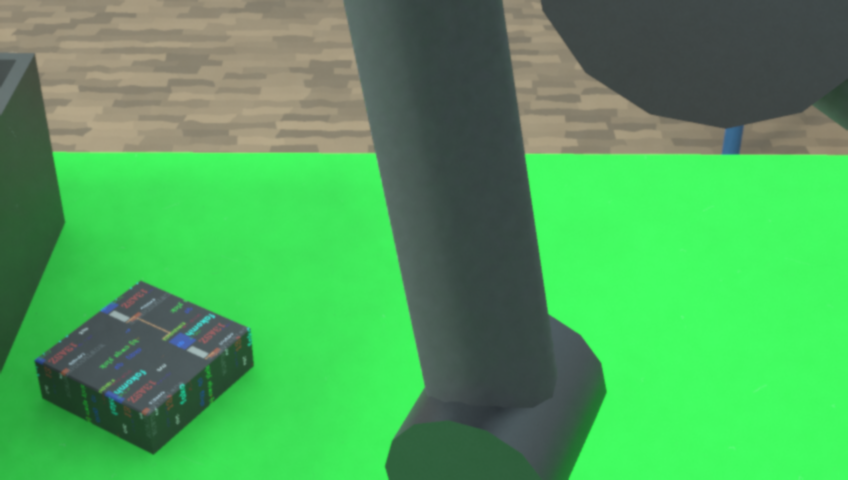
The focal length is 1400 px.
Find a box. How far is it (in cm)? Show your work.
Location: (145, 365)
Edges: (81, 418), (205, 309)
Apparent size = √((205 − 81)² + (418 − 309)²) = 165 px
True size ≈ 8.8 cm
Distance from the camera = focal length × true size ÷ apparent size = 1400 × 8.8 ÷ 165 = 74.7 cm
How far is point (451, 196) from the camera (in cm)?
40.8
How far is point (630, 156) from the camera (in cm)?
94.8
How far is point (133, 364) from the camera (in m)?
0.729
